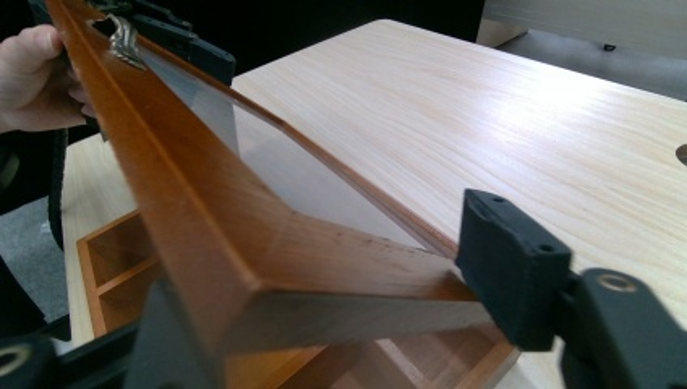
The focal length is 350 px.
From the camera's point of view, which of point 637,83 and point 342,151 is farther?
point 637,83

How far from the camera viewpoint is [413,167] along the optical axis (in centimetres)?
36.1

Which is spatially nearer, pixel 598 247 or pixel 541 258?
pixel 541 258

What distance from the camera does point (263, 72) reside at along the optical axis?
1.943ft

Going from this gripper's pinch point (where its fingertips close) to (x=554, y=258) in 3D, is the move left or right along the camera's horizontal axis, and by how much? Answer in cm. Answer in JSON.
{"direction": "right", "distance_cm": 3.4}

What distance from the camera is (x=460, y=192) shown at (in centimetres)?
32.6

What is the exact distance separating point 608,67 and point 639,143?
1.877 meters

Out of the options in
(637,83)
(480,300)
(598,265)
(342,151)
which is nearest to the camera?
(480,300)

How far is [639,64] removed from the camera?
1753 mm

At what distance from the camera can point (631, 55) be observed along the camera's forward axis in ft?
5.958

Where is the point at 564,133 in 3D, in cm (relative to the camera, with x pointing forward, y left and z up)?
(36.6, -23.2, 6.3)

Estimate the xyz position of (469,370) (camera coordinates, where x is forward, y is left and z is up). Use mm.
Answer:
(214, -77, -108)

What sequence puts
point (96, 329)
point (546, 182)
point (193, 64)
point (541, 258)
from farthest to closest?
1. point (546, 182)
2. point (193, 64)
3. point (96, 329)
4. point (541, 258)

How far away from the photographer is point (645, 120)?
362mm

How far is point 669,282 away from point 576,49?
2.210 m

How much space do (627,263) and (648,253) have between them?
19 millimetres

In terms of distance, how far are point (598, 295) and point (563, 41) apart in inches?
98.62

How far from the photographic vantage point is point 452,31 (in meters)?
1.315

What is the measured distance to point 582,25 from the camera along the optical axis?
1715mm

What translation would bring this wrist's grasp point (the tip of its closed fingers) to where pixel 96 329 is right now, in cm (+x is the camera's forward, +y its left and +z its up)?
(10.1, 16.0, -7.6)

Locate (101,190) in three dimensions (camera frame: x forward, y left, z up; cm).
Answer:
(41.2, 28.5, 0.4)

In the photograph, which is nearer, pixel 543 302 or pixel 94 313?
pixel 543 302

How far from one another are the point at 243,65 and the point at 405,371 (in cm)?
97.7

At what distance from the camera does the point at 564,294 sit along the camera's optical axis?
0.072 metres

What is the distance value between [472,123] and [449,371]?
10.88 inches

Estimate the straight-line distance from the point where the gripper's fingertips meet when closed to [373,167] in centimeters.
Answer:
26.2

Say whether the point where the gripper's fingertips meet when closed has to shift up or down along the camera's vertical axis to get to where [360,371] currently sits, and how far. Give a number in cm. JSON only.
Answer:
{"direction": "down", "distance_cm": 10.6}
